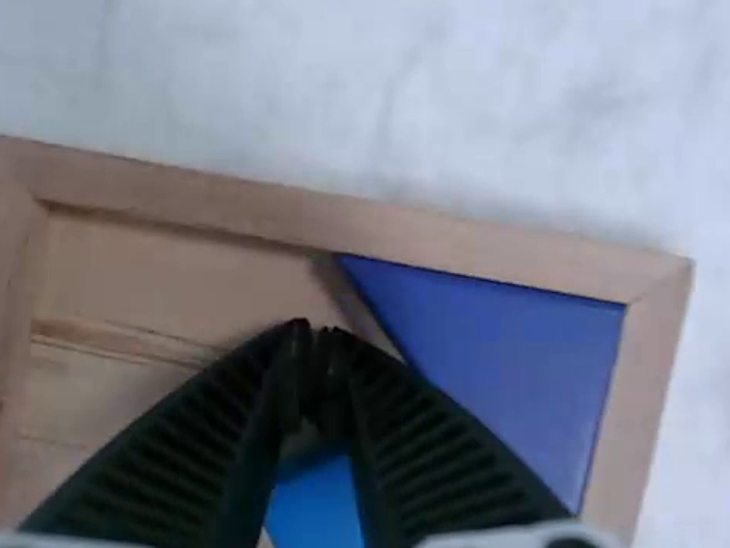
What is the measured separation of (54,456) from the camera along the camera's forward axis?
118mm

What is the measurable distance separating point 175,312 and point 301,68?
0.045m

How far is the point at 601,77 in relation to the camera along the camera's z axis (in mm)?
113

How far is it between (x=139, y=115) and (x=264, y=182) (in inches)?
0.91

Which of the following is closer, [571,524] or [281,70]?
[571,524]

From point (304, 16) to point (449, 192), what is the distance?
0.037 metres

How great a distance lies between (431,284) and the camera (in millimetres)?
113

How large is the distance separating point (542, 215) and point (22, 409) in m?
0.092

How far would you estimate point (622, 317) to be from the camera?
11.4 cm

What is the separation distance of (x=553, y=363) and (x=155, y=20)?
0.085 meters

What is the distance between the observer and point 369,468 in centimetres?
9.4

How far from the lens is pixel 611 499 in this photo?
0.394 ft

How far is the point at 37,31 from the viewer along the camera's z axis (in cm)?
11.0

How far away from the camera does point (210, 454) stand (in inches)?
3.72

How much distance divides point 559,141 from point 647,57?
0.062ft

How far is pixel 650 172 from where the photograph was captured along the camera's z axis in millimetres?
115

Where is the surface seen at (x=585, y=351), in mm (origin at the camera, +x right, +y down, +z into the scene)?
(36, 12, 114)

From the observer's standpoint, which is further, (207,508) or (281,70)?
(281,70)

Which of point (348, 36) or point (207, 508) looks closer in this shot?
point (207, 508)

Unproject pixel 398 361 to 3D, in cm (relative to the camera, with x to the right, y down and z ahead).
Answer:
(0.5, 1.4, 11.3)

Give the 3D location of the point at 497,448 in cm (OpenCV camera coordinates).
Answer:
(1.8, 2.3, 9.6)
